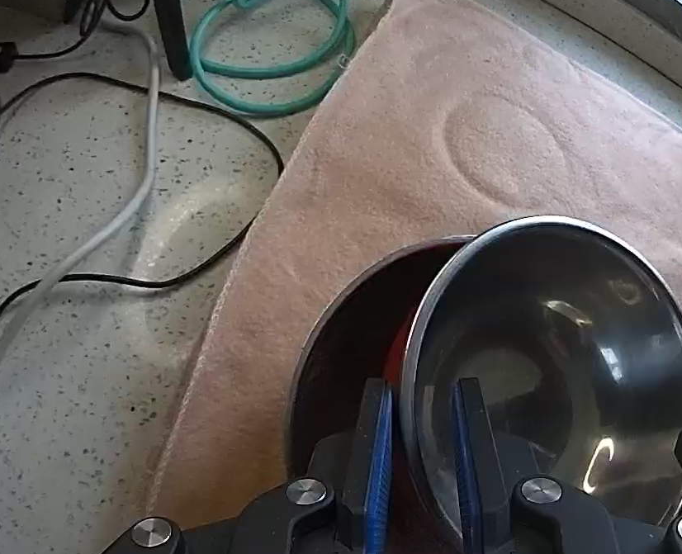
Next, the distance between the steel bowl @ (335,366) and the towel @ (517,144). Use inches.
~8.6 inches

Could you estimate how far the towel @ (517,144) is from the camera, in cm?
~30.5 centimeters

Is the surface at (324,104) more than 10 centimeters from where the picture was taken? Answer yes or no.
yes

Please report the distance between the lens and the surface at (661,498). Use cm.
~12.9 centimeters

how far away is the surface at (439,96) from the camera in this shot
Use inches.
~12.0 inches

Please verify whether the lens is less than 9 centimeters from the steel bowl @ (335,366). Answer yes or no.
no

